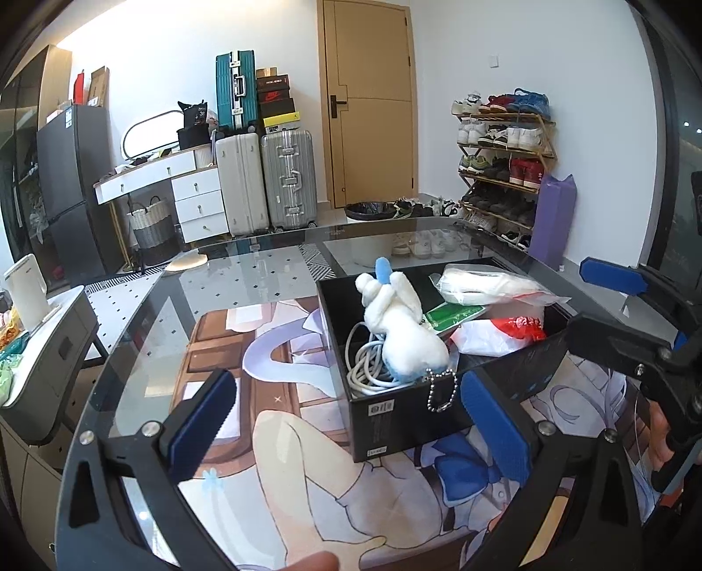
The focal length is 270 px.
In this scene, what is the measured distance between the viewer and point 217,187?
5.112ft

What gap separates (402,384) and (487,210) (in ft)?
5.608

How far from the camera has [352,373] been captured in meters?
0.159

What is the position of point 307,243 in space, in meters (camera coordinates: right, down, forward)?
(-0.081, -0.093, 0.511)

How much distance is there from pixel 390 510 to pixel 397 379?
8.5 cm

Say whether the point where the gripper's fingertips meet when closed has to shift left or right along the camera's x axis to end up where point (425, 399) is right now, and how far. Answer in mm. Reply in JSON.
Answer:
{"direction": "right", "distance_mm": 39}

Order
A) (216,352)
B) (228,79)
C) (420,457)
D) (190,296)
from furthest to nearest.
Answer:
(228,79), (190,296), (216,352), (420,457)

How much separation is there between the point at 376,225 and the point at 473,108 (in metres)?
1.411

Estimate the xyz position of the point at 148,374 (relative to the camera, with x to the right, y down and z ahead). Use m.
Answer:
(-0.213, 0.087, 0.216)

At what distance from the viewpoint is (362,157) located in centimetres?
224.7

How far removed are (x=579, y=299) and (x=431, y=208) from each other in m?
1.748

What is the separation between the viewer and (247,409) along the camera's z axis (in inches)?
7.46

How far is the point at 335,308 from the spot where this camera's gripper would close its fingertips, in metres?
0.092

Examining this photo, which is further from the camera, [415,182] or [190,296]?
[415,182]

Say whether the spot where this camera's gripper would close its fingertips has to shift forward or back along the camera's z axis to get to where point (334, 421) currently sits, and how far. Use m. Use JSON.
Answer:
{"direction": "forward", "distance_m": 0.051}

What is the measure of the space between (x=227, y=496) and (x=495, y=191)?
1.923 m

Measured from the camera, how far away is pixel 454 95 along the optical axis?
5.449 ft

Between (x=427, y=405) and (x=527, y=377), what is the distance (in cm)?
8.7

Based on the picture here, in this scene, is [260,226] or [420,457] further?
[260,226]

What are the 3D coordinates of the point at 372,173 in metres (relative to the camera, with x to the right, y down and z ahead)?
(0.216, -1.115, 2.356)

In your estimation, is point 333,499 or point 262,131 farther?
point 262,131

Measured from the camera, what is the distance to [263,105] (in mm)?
1473

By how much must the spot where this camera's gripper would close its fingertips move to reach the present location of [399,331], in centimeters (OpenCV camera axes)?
(2.9, -1.2, 1.9)

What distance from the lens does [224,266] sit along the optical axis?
440 millimetres

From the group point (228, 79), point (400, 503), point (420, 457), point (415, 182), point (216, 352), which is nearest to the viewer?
point (400, 503)

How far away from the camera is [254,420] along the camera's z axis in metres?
0.181

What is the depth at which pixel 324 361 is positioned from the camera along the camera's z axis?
23.6cm
